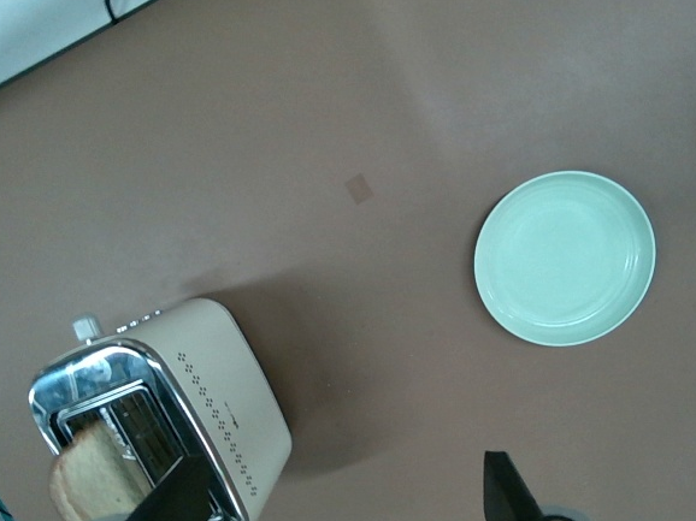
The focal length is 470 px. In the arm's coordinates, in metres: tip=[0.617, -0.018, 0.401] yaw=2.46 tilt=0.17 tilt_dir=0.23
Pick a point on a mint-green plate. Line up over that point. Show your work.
Mint-green plate: pixel (565, 247)
Where the gripper would land: (405, 263)
Gap right in the image ≈ 0.183 m
Gap up in the image ≈ 0.019 m
Image right, in the arm's axes = (cos(yaw), sin(yaw)) = (cos(2.46), sin(2.46)) = (-0.777, 0.630)
Image up, in the arm's axes = (-sin(yaw), cos(yaw)) = (-0.630, -0.777)
Move = gap right · image right + gap up · image up = 0.183 · (-0.777, 0.630) + 0.019 · (-0.630, -0.777) = (-0.154, 0.101) m
New position = tip + move = (0.617, -0.018) + (-0.154, 0.101) = (0.463, 0.083) m
Distance to move = √((-0.154)² + 0.101²) = 0.184 m
Already lined up (within 0.02 m)? 0.184 ≥ 0.02, so no
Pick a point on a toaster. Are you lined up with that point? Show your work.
Toaster: pixel (177, 385)
Where the gripper would land: (405, 263)
Gap right in the image ≈ -0.203 m
Gap up in the image ≈ -0.082 m
Image right, in the arm's axes = (cos(yaw), sin(yaw)) = (cos(2.46), sin(2.46)) = (-0.777, 0.630)
Image up, in the arm's axes = (-sin(yaw), cos(yaw)) = (-0.630, -0.777)
Move = gap right · image right + gap up · image up = -0.203 · (-0.777, 0.630) + (-0.082) · (-0.630, -0.777) = (0.209, -0.064) m
New position = tip + move = (0.617, -0.018) + (0.209, -0.064) = (0.826, -0.082) m
Distance to move = √(0.209² + (-0.064)²) = 0.219 m
Lined up (within 0.02 m)? 0.219 ≥ 0.02, so no
